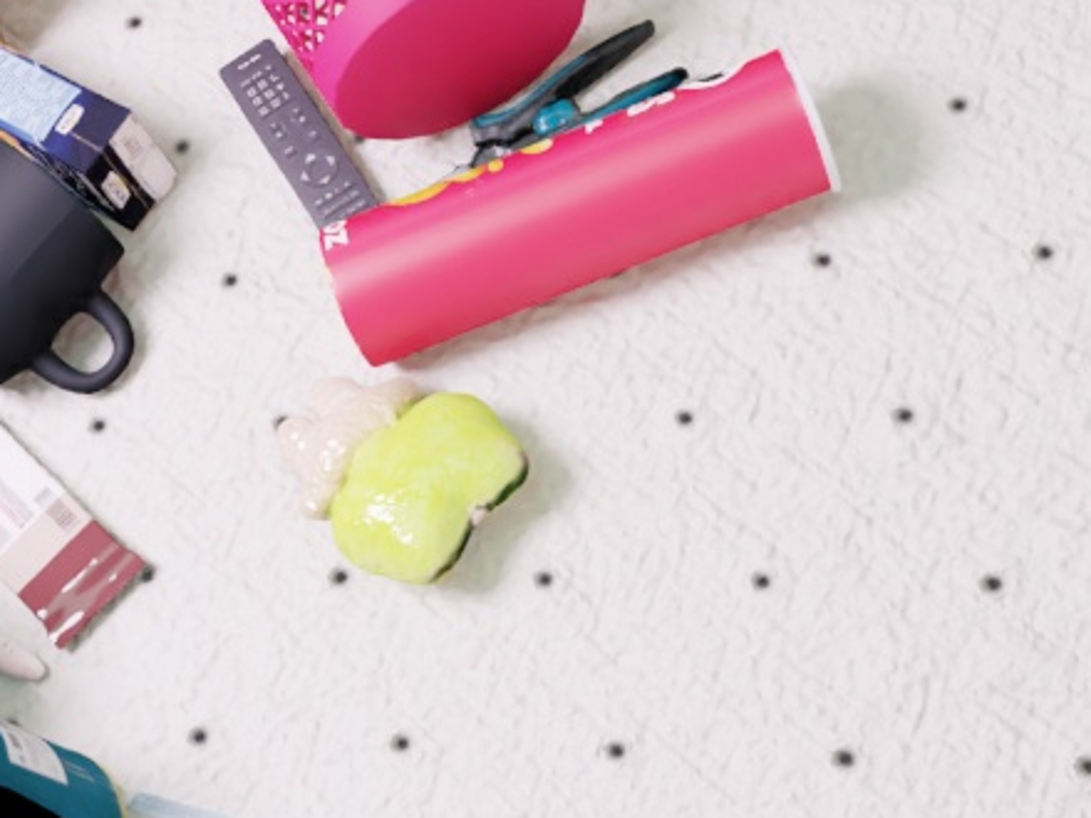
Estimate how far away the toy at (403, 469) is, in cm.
99.4
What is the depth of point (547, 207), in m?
0.97
